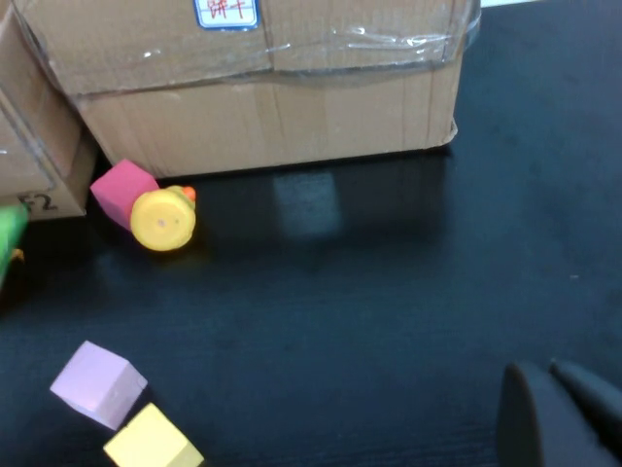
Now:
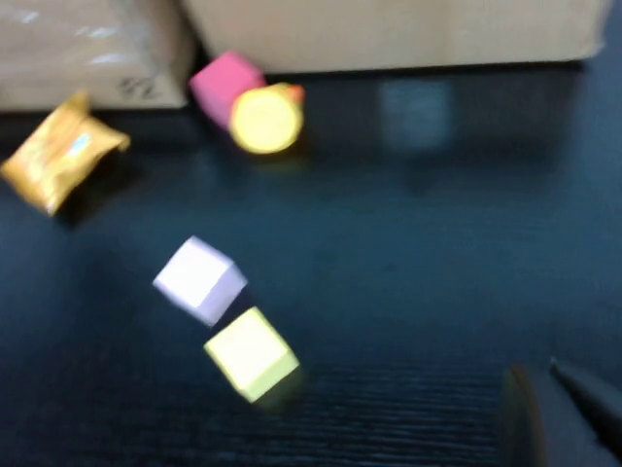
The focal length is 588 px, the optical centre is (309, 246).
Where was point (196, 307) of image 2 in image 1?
[93, 411]
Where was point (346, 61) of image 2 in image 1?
[237, 162]
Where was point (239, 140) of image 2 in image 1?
[139, 241]
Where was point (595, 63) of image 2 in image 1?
[454, 148]
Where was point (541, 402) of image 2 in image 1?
on the gripper
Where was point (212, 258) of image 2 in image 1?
[107, 360]
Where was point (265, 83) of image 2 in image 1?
[164, 187]
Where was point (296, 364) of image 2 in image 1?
[200, 458]
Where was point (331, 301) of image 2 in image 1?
[234, 389]
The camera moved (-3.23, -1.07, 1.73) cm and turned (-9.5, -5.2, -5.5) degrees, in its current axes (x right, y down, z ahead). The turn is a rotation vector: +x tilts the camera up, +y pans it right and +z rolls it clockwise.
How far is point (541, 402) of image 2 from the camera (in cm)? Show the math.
Match in image 1: it moves with the camera, so can't triangulate
Depth ≈ 9.7 cm
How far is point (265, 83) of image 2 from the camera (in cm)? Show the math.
Match in image 1: (164, 187)
Lens distortion: small
With the camera's turn undone = (164, 187) rotated by (9.5, 5.2, 5.5) degrees = (227, 77)
Parallax in x = 227 − 265 = -38 px
Pixels from centre = 227 − 309 = -82 px
Depth = (focal length × move right − pixels from centre × move ahead) ÷ parallax = (588 × (-3.23) − (-82) × 1.73) ÷ (-38) = (-1899.24 − (-141.86)) ÷ (-38) = -1757.38 ÷ (-38) = 46.2 cm
